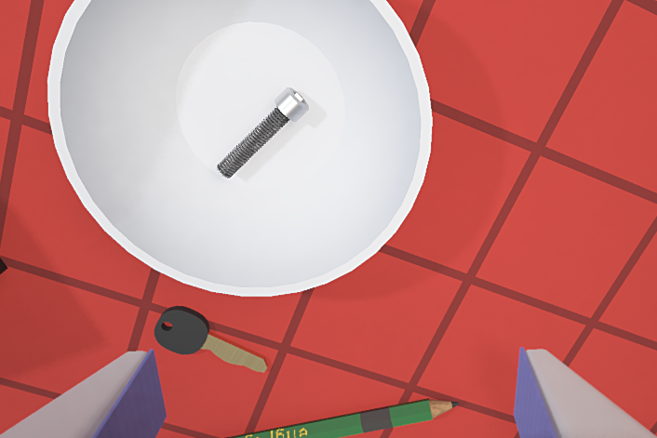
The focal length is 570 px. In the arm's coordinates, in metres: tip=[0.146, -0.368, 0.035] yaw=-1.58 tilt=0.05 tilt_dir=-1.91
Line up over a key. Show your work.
Key: at (199, 337)
Going straight down, the gripper lands at: (346, 215)
Offset right in the picture ~ -0.058 m
Offset up in the picture ~ -0.054 m
Picture right, in the arm's axes = (cos(yaw), sin(yaw)) = (cos(-1.58), sin(-1.58)) = (-0.009, -1.000)
Picture up, in the arm's axes = (-sin(yaw), cos(yaw)) = (1.000, -0.009)
Move = offset right * picture right + offset up * picture up = -0.058 * (-0.009, -1.000) + (-0.054) * (1.000, -0.009) = (-0.053, 0.058) m
Target = tip + move = (0.146, -0.368) + (-0.053, 0.058) = (0.093, -0.310) m
Length of the move = sqrt((-0.053)**2 + 0.058**2) = 0.079 m
Lined up before the move (within 0.02 m)? 0.079 >= 0.02, so no
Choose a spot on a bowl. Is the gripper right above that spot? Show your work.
Bowl: at (203, 97)
Going straight down, the gripper lands at: (346, 215)
Offset right in the picture ~ -0.043 m
Offset up in the picture ~ 0.036 m
Picture right, in the arm's axes = (cos(yaw), sin(yaw)) = (cos(-1.58), sin(-1.58)) = (-0.009, -1.000)
Picture up, in the arm's axes = (-sin(yaw), cos(yaw)) = (1.000, -0.009)
Move = offset right * picture right + offset up * picture up = -0.043 * (-0.009, -1.000) + 0.036 * (1.000, -0.009) = (0.036, 0.043) m
Target = tip + move = (0.146, -0.368) + (0.036, 0.043) = (0.182, -0.325) m
Length of the move = sqrt(0.036**2 + 0.043**2) = 0.056 m
Lined up (within 0.02 m)? 0.056 >= 0.02, so no
